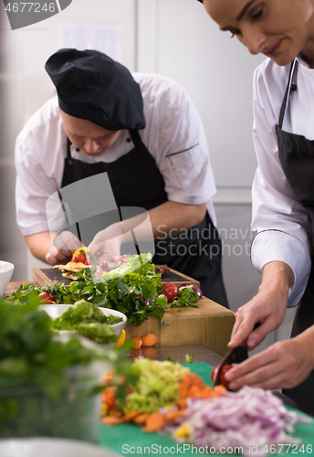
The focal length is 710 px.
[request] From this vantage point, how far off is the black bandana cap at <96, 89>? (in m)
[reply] 1.74
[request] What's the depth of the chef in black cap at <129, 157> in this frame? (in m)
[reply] 2.03
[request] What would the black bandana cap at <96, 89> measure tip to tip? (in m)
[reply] 0.29
